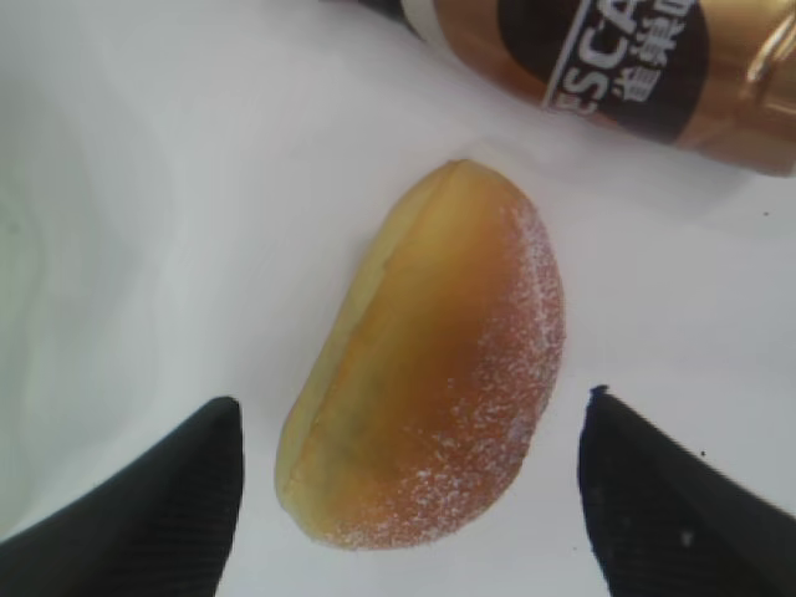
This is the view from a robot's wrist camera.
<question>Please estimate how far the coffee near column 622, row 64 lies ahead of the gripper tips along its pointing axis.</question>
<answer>1.5 inches</answer>
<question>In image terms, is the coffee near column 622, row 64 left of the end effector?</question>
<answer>nope</answer>
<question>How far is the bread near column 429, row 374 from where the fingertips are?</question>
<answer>0.9 inches</answer>
